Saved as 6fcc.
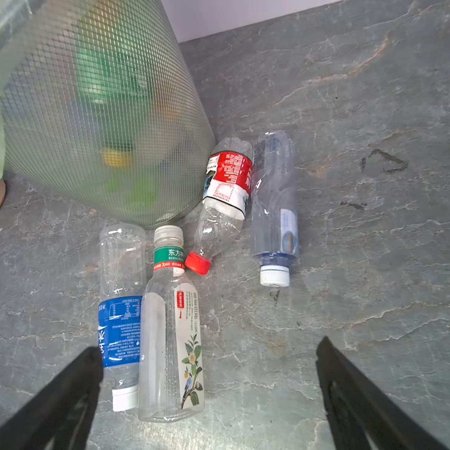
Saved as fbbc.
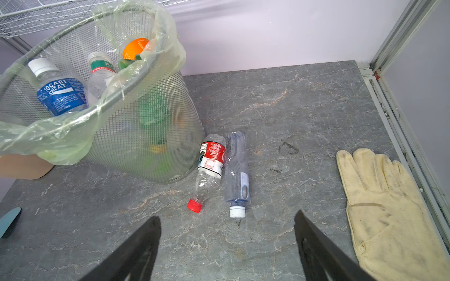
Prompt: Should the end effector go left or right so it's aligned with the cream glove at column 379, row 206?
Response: right

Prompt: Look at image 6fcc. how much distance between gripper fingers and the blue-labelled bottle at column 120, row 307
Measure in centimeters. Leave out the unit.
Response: 24.6

